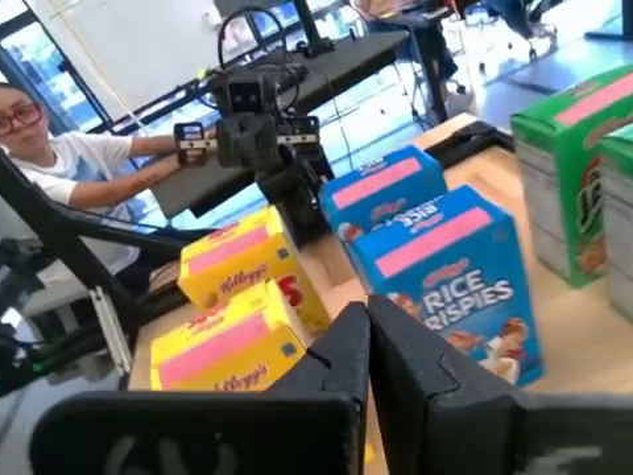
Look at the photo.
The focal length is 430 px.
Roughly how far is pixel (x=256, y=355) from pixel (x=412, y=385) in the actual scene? It's about 14.3 cm.
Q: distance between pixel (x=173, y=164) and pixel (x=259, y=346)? I'd say 113.1 cm.
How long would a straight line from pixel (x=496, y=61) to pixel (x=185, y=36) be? Roughly 244.3 cm in a straight line.
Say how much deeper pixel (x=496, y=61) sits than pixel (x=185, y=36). 68.3 cm behind.
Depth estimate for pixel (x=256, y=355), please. 19.8 cm or so.
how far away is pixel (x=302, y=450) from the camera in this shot I'd say 3.5 cm.
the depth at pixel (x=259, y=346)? 19.6 cm from the camera.
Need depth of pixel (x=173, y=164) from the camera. 122.8 cm.
